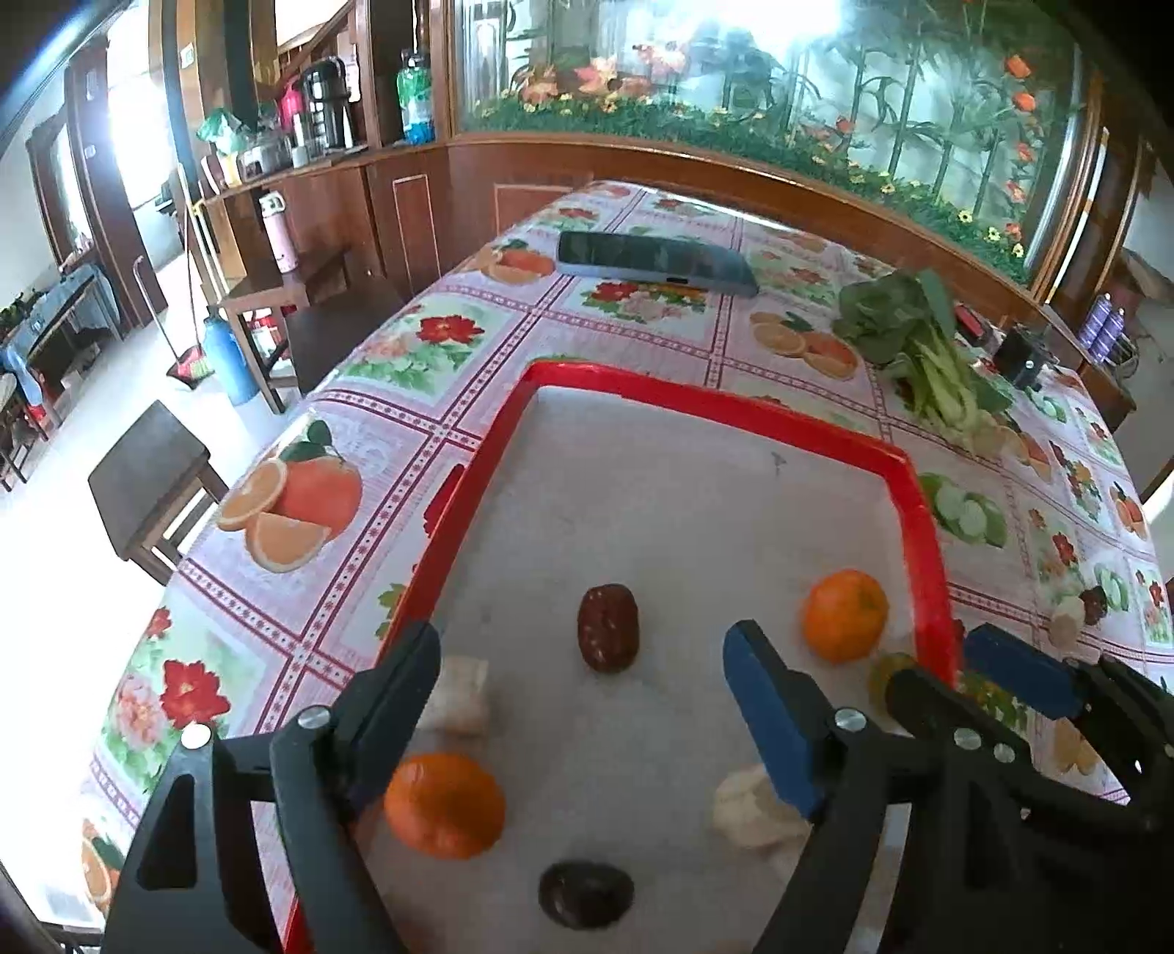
How long is the reddish-brown date at pixel <607, 627>, in centimetres? Tell me briefly.

Somewhere around 3.1 cm.

Looking at this photo, what's the depth of the reddish-brown date at pixel <607, 627>, in centimetres? Tell me briefly.

Around 14.5 cm.

Need the closer of the dark date at pixel <585, 891> and the red tray at pixel <705, 399> to the camera. Answer in a sentence.

I'd say the dark date.

How wide should I open the fingers to get around the reddish-brown date at pixel <607, 627>, in centimetres? Tell me briefly.

2.1 cm wide.

